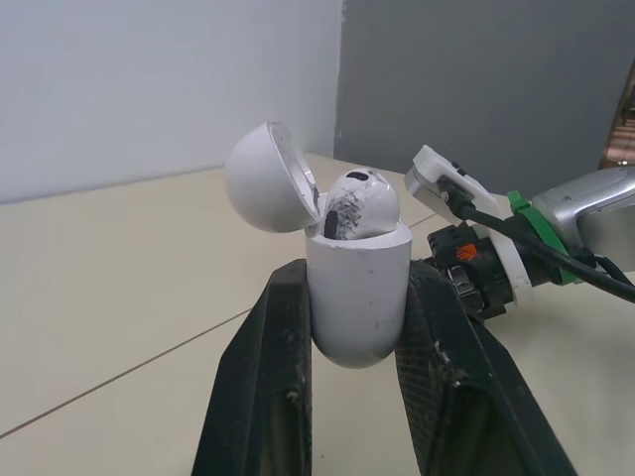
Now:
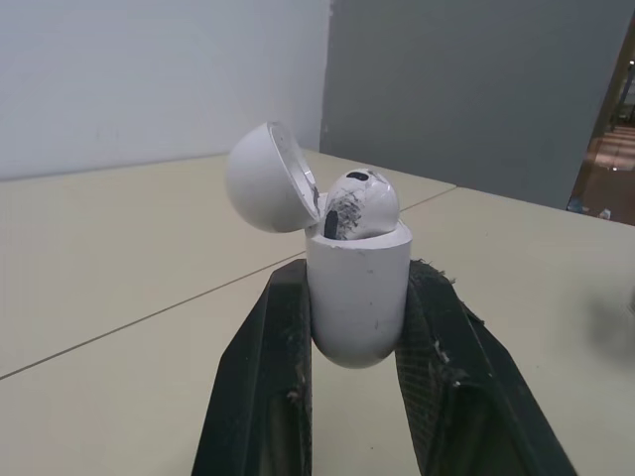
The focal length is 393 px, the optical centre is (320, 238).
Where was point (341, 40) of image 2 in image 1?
[351, 46]
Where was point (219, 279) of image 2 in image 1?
[253, 297]
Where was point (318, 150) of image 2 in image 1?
[332, 156]
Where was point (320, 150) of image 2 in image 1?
[334, 156]
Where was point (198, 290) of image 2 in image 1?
[234, 309]
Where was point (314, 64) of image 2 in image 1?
[324, 72]
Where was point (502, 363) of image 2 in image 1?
on the gripper
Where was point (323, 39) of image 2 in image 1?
[334, 46]
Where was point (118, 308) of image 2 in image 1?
[158, 332]
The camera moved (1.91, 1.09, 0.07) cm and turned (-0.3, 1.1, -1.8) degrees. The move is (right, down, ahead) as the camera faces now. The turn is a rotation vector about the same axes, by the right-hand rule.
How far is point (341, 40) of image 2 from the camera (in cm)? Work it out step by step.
Same point in image 1: (351, 46)
Lens distortion: small
Without the rotation = (351, 46) rotated by (0.3, -1.1, 1.8) degrees = (350, 45)
Parallax in x = 350 - 341 = 9 px, too small to triangulate
Depth ~ 84.6 cm
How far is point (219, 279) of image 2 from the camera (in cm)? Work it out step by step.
Same point in image 1: (253, 297)
Lens distortion: small
Without the rotation = (253, 297) rotated by (0.3, -1.1, 1.8) degrees = (243, 293)
Parallax in x = 243 - 219 = 24 px
Pixels from centre = 243 - 320 = -77 px
Depth = (focal length * move right - pixels from centre * move ahead) / parallax = (393 * 1.91 - (-77) * 0.07) / 24 = (750.63 - (-5.39)) / 24 = 756.02 / 24 = 31.5 cm
